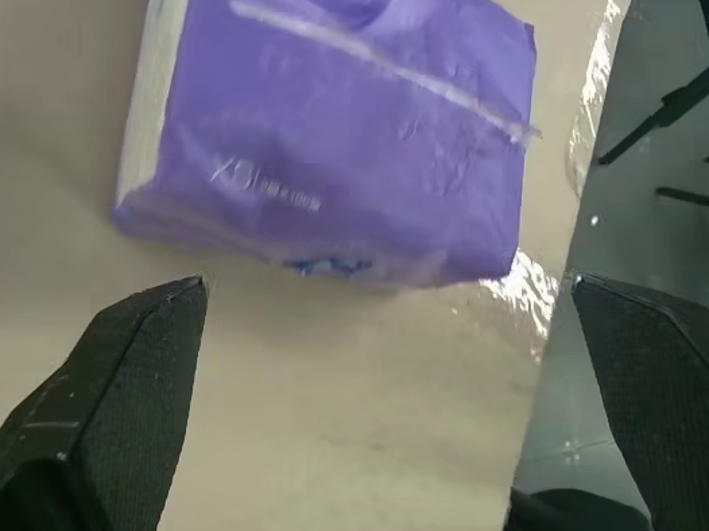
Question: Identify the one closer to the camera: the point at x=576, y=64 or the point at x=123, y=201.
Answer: point at x=123, y=201

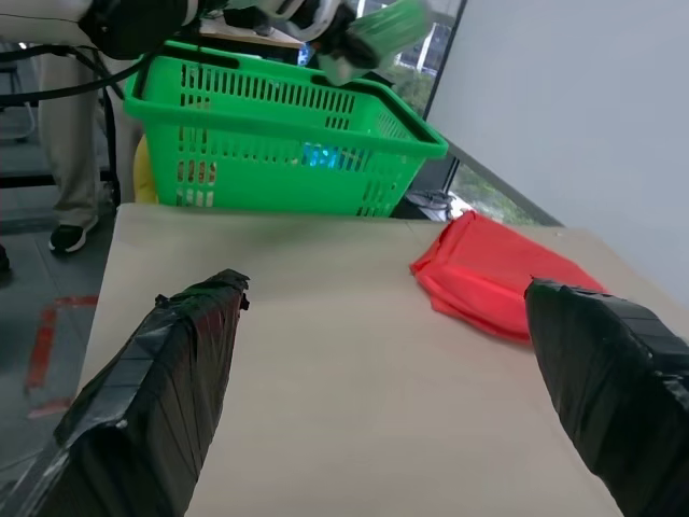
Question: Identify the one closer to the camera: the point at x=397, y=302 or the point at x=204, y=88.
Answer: point at x=397, y=302

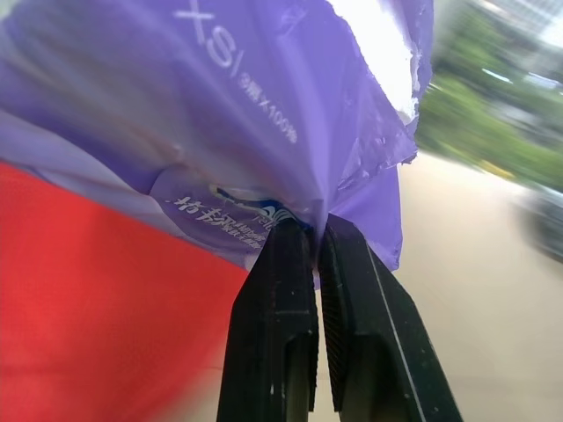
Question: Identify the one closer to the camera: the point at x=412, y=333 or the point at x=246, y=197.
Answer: point at x=412, y=333

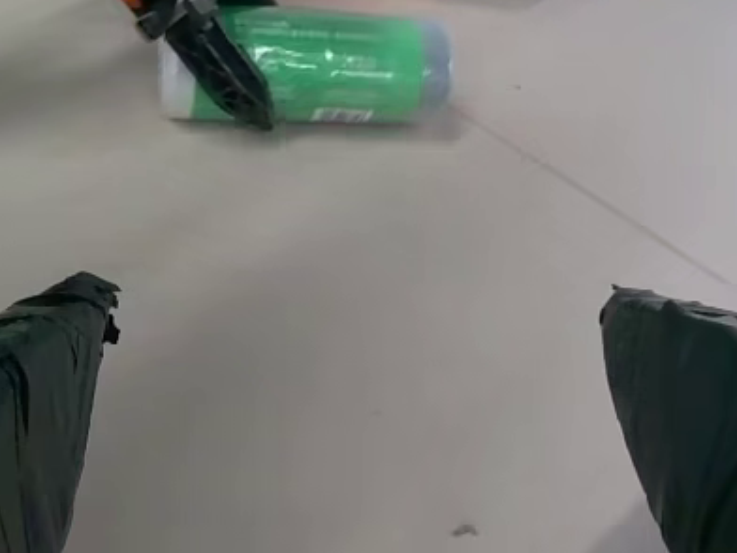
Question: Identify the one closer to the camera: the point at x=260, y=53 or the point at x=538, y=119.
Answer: point at x=260, y=53

